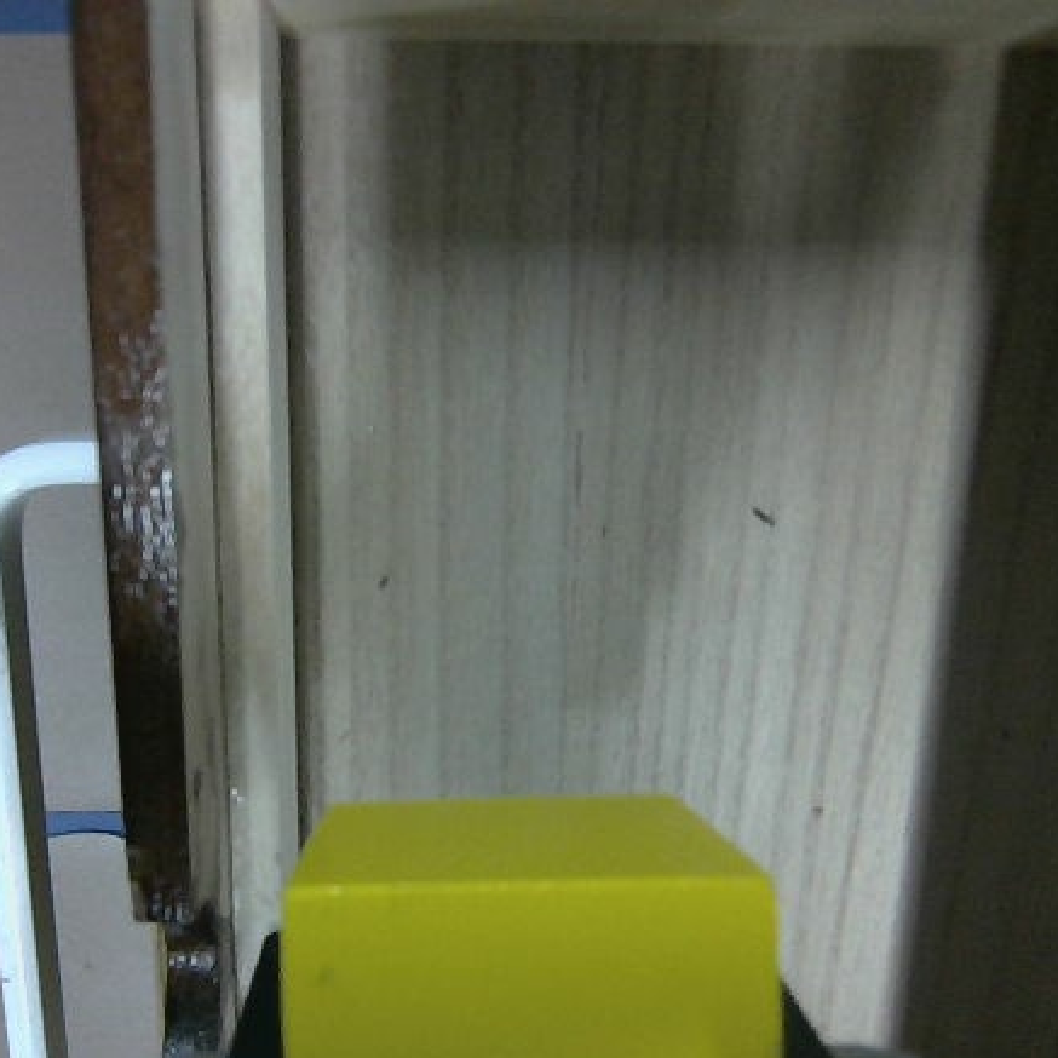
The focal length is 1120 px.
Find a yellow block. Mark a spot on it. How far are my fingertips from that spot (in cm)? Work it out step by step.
Where the fingertips would meet: at (505, 988), depth ≈ 16.0 cm
Yellow block: at (526, 979), depth ≈ 11.5 cm
Forward = object depth - fingertip depth = 11.5 - 16.0 = -4.5 cm
Right of the fingertips ≈ -0.1 cm
Down from the fingertips ≈ -1.7 cm
Straight-line distance = √(forward² + right² + down²) = √((-4.5)² + (-0.1)² + (-1.7)²) = 4.8 cm
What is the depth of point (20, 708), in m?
0.20
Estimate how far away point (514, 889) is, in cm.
11.6
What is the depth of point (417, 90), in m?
0.20
